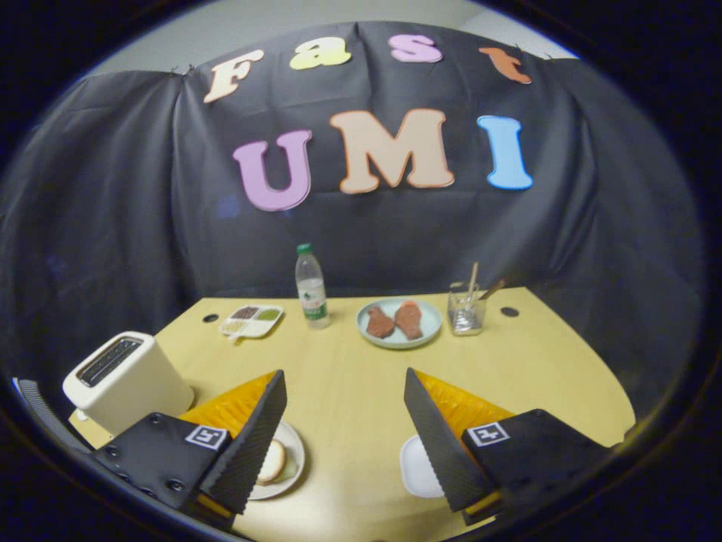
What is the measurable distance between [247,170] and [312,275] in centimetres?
53.7

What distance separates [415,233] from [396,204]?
0.404 ft

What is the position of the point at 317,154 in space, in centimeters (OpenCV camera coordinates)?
(-13.7, -43.2, 70.7)

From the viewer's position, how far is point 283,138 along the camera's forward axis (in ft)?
2.267

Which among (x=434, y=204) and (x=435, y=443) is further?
(x=434, y=204)

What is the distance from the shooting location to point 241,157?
720mm

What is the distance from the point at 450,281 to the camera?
81.6 cm

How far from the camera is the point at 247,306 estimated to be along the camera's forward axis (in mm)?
720

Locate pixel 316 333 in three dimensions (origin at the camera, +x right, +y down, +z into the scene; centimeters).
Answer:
(-11.0, 17.6, 58.7)

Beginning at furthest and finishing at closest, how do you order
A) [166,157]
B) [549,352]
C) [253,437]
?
[166,157] → [549,352] → [253,437]

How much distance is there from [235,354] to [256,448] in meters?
0.508

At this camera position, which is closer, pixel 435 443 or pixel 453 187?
pixel 435 443

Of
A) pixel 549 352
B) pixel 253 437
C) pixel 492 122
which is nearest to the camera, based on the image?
pixel 253 437

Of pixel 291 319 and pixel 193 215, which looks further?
pixel 193 215

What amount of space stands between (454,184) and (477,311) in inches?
18.13

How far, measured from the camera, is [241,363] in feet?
1.511

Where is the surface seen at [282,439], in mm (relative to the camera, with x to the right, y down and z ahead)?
(-110, 273, 259)

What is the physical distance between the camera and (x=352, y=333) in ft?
1.906

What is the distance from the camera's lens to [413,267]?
81.3cm

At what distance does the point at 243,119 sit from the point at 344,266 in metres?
0.749

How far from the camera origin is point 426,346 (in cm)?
50.7

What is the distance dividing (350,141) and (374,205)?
0.259 m

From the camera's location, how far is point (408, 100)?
610 mm
